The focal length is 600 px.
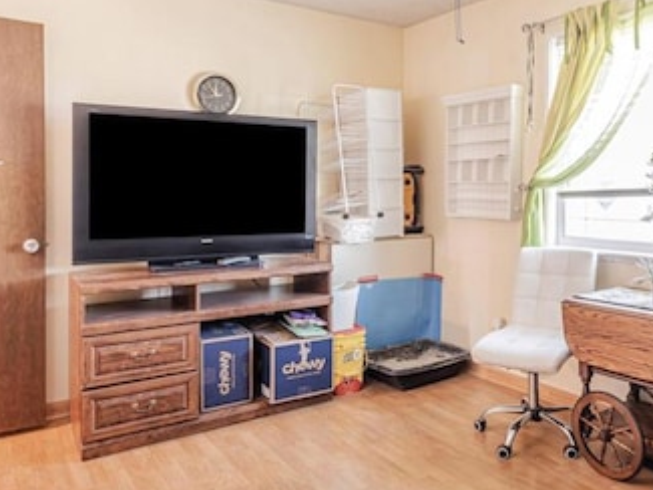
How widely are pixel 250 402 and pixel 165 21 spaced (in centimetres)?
224

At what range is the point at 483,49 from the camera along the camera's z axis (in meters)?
3.74

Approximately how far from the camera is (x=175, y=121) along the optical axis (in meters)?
3.30

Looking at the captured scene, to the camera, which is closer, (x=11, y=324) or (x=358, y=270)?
(x=11, y=324)

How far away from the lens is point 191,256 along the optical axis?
3395mm

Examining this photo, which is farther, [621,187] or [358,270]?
[358,270]

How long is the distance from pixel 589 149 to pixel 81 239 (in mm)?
2617

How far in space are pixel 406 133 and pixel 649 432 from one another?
2.75 metres

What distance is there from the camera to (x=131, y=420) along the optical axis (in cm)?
313

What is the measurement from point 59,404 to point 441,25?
130 inches

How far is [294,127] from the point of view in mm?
3605

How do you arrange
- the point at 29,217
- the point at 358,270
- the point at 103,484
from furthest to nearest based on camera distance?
1. the point at 358,270
2. the point at 29,217
3. the point at 103,484

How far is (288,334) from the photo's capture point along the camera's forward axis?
3563mm

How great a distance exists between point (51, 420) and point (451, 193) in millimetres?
2631

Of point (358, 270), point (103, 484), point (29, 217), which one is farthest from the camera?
point (358, 270)

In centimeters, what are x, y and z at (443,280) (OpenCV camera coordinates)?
(84, 24, 419)

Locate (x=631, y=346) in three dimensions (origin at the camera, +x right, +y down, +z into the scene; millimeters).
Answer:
(1253, 418, 2331)

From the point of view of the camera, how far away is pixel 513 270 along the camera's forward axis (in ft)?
11.9

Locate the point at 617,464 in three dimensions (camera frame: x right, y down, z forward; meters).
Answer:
(1.25, 0.94, 2.48)

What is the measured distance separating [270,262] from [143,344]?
0.89 m

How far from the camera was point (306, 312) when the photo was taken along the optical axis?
12.1 feet

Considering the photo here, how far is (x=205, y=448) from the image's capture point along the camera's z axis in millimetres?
3082
